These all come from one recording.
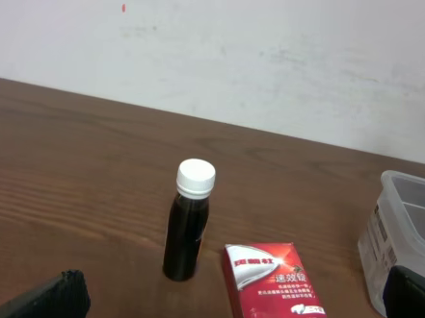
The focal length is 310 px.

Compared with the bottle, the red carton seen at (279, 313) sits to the right in the photo.
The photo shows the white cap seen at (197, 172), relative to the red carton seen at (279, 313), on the left.
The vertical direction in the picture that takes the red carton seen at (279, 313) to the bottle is up.
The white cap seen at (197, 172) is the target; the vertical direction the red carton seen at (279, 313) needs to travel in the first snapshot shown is up.
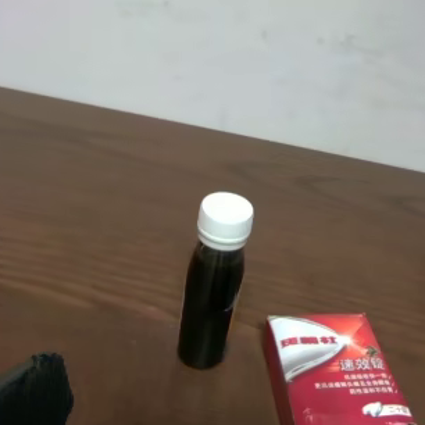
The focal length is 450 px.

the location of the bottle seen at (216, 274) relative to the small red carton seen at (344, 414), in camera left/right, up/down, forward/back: 7 cm to the left, 8 cm up and 1 cm forward
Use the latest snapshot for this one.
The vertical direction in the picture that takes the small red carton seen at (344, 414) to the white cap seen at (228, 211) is up.
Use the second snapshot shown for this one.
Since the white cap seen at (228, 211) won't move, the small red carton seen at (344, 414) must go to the left in the image to meet it.
